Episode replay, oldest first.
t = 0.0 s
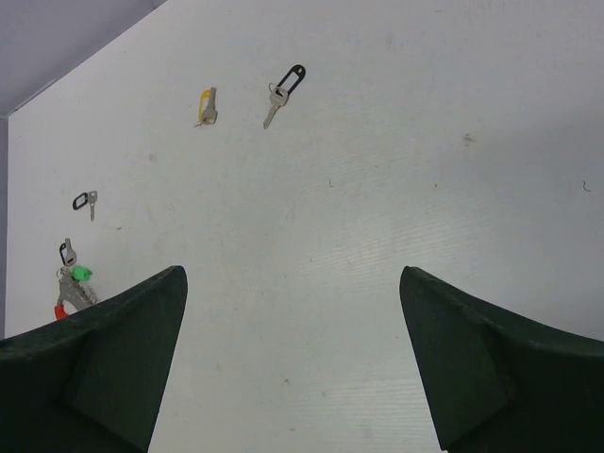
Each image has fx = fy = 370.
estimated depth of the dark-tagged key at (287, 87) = 18 inches
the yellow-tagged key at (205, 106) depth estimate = 21 inches
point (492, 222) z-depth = 13 inches
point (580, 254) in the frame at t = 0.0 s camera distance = 11 inches
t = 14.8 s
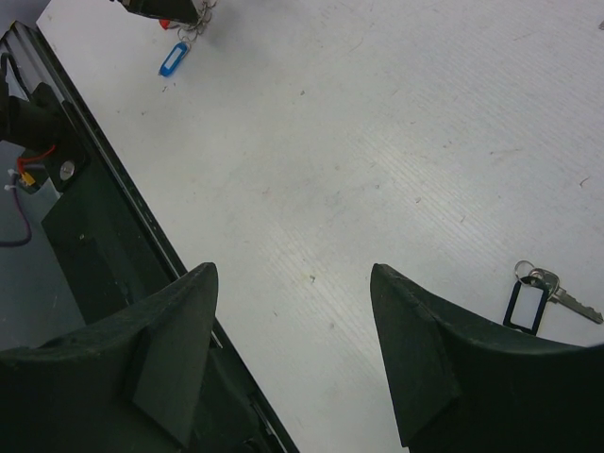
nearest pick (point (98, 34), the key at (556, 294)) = the key at (556, 294)
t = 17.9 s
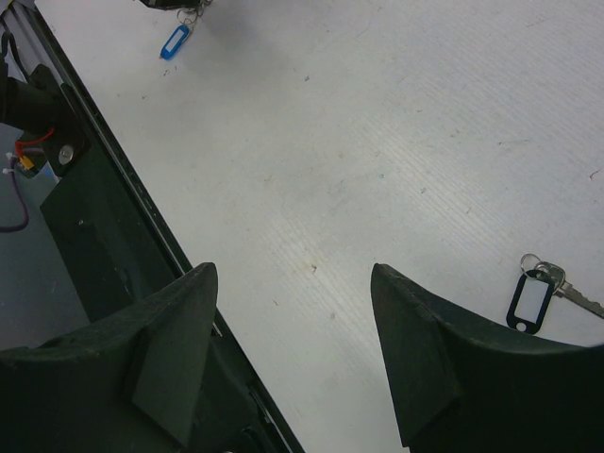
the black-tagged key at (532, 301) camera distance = 10 inches
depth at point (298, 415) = 13 inches
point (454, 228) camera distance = 12 inches
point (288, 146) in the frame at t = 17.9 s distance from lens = 15 inches
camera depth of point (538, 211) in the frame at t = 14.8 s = 11 inches
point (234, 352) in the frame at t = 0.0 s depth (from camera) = 18 inches
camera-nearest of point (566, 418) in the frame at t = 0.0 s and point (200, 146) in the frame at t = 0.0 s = point (566, 418) in the frame at t = 0.0 s
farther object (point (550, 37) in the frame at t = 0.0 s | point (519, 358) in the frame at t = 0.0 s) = point (550, 37) in the frame at t = 0.0 s
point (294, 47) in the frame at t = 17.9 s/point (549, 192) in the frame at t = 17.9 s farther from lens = point (294, 47) in the frame at t = 17.9 s
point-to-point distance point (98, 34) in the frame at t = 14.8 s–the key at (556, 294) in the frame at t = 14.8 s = 26 inches
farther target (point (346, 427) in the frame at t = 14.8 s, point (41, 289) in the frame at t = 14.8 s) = point (41, 289) in the frame at t = 14.8 s
